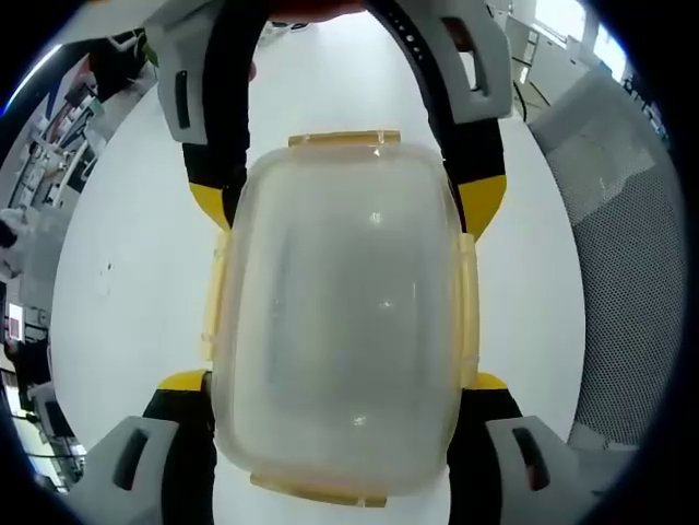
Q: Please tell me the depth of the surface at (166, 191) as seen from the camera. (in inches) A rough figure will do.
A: 9
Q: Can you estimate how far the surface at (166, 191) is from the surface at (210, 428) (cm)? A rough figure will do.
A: 30
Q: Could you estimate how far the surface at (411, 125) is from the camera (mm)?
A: 203
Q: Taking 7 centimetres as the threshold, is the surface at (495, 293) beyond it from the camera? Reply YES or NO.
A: YES
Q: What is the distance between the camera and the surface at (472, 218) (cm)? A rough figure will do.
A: 9
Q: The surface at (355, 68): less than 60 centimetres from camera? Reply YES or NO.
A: YES
